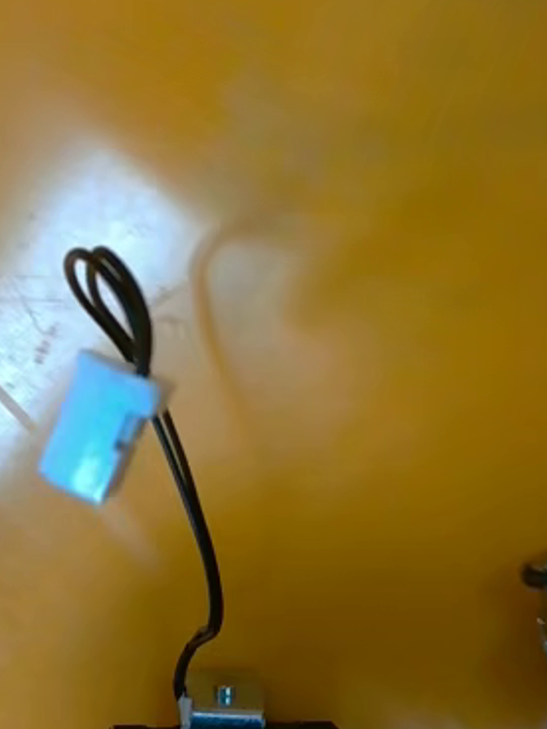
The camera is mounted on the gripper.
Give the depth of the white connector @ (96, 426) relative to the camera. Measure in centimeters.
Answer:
Relative to the camera, the white connector @ (96, 426) sits at a depth of 9.7 centimeters.
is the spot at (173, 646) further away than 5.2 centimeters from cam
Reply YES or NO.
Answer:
YES
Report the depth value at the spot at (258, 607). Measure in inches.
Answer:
Looking through the camera, the spot at (258, 607) is about 3.9 inches away.
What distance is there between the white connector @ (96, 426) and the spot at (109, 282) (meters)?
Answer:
distance from the white connector @ (96, 426) to the spot at (109, 282) is roughly 0.018 meters
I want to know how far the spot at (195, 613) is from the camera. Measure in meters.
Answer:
From the lens, the spot at (195, 613) is about 0.100 meters away.
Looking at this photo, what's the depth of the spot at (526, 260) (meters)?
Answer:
The range from the camera to the spot at (526, 260) is 0.088 meters.
